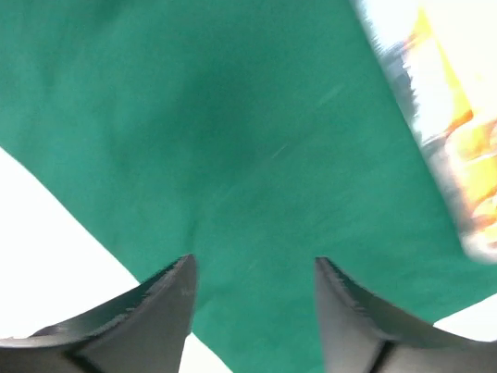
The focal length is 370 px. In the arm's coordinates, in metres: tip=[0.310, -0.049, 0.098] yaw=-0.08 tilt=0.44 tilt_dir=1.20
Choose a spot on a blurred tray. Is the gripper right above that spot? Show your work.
Blurred tray: pixel (492, 116)
Where the gripper would land: (243, 187)
Gap right in the image ≈ 0.156 m
Gap up in the image ≈ 0.041 m
Image right, in the arm's axes = (cos(yaw), sin(yaw)) = (cos(-0.08), sin(-0.08)) = (0.997, -0.080)
Image up, in the arm's axes = (-sin(yaw), cos(yaw)) = (0.080, 0.997)
Move = gap right * image right + gap up * image up = 0.156 * (0.997, -0.080) + 0.041 * (0.080, 0.997) = (0.159, 0.028) m
New position = tip + move = (0.310, -0.049) + (0.159, 0.028) = (0.469, -0.021) m
Length of the move = sqrt(0.159^2 + 0.028^2) = 0.161 m
Lined up (within 0.02 m)? 0.161 >= 0.02, so no
